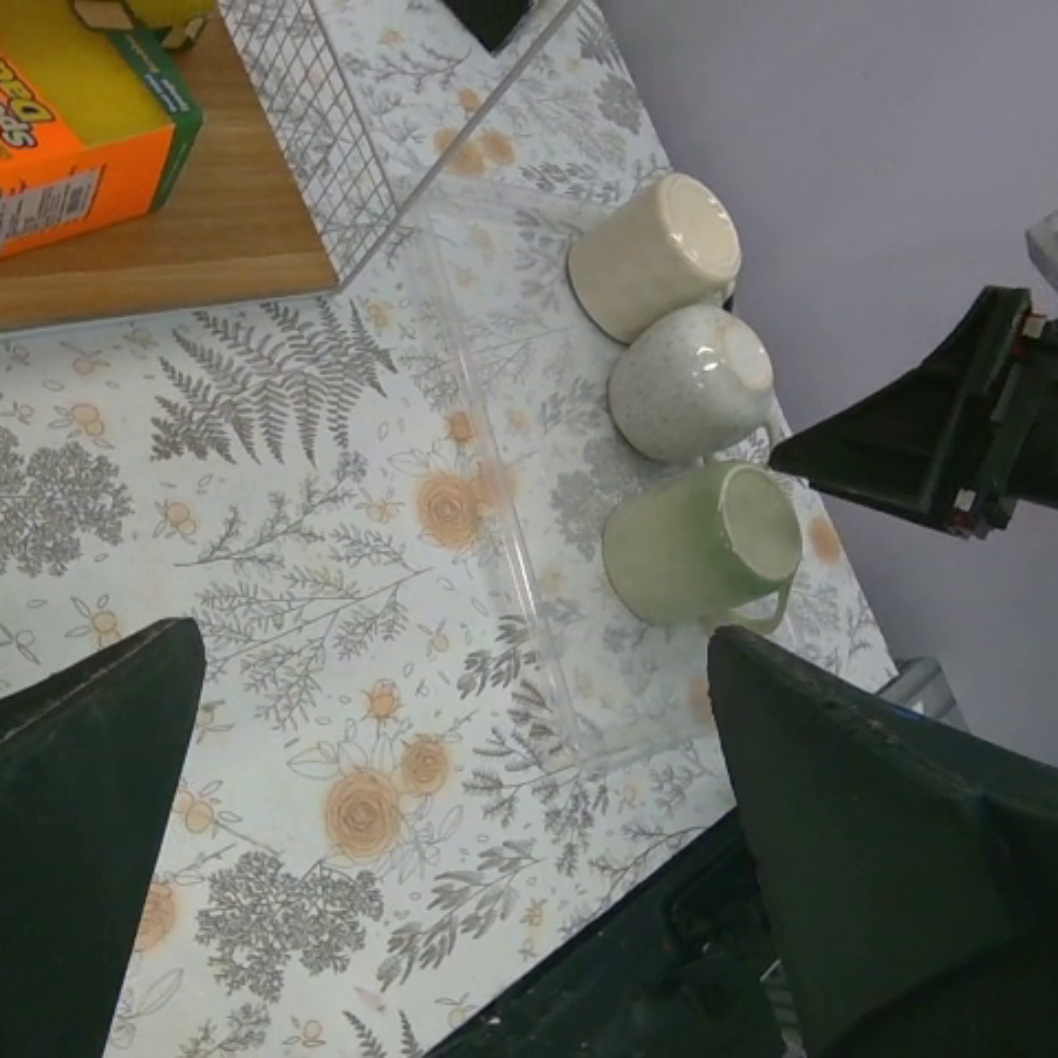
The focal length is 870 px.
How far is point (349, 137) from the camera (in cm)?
53.3
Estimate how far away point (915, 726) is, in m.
0.10
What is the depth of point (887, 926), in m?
0.09
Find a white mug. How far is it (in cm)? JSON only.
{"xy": [691, 386], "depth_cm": 53.1}
